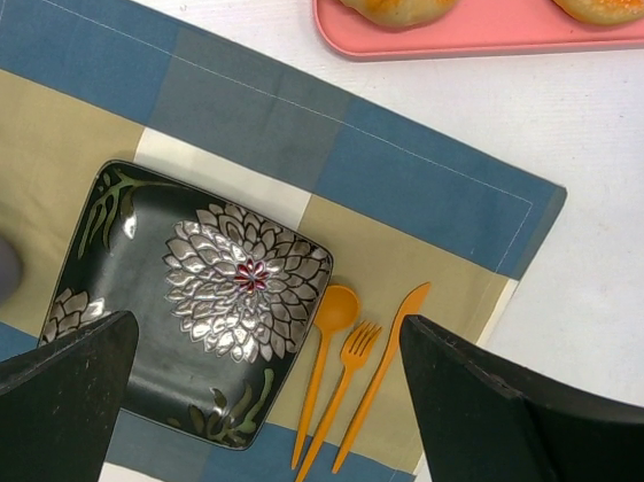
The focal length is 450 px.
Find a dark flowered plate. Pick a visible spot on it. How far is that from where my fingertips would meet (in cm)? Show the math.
Where the fingertips would meet: at (268, 321), depth ≈ 14.9 cm
Dark flowered plate: at (152, 367), depth ≈ 37.4 cm
Forward = object depth - fingertip depth = 37.4 - 14.9 = 22.5 cm
Right of the fingertips ≈ -10.5 cm
Down from the fingertips ≈ 6.5 cm
Distance = √(forward² + right² + down²) = √(22.5² + (-10.5)² + 6.5²) = 25.7 cm
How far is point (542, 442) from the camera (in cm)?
7.0
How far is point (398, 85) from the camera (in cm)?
33.7
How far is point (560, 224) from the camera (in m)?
0.359
